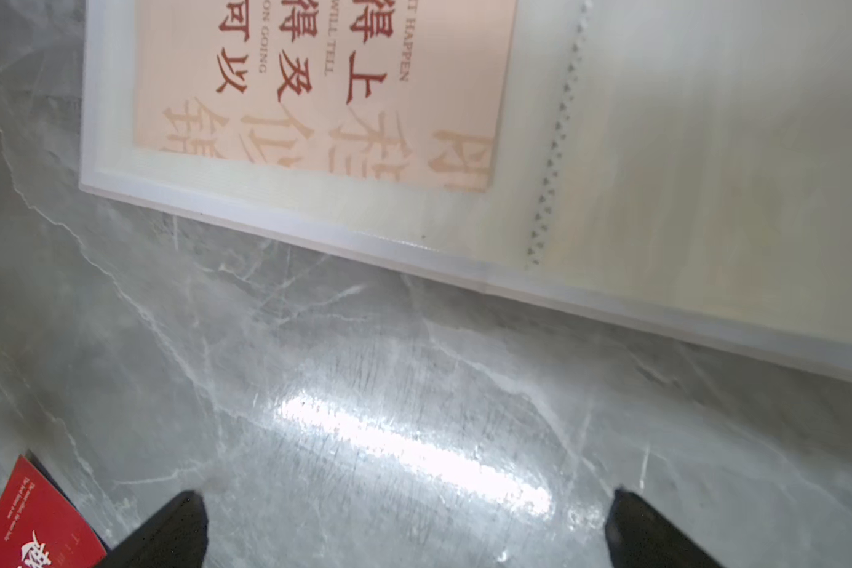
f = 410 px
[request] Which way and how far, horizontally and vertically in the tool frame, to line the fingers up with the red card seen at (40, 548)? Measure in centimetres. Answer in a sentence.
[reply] The in-plane displacement from the gripper axis to the red card seen at (40, 548) amounts to 19.9 cm to the left and 13.4 cm down.
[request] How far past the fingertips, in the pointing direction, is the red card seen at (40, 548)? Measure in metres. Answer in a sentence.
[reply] The forward offset of the red card seen at (40, 548) from the gripper's fingertips along the approach axis is 0.075 m.
